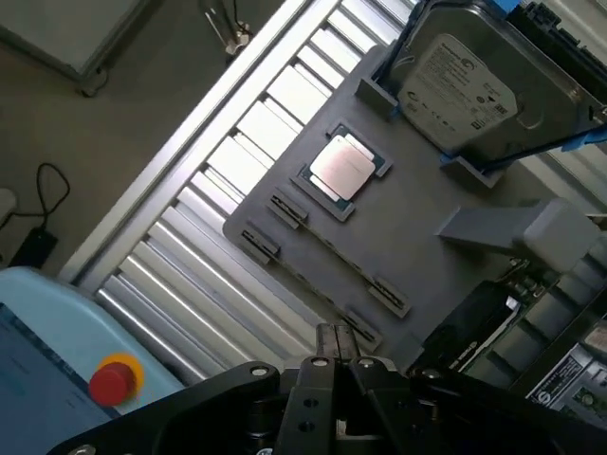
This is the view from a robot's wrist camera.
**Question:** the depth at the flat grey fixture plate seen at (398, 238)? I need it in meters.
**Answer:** 0.316

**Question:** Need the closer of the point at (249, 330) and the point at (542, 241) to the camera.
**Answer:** point at (542, 241)

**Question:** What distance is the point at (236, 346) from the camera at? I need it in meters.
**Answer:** 0.332

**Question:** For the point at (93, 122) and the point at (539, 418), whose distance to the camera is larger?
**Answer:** point at (93, 122)

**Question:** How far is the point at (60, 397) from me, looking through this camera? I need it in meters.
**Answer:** 0.295

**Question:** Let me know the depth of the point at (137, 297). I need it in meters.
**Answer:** 0.333

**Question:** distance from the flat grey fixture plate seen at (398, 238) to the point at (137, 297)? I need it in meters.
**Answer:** 0.236

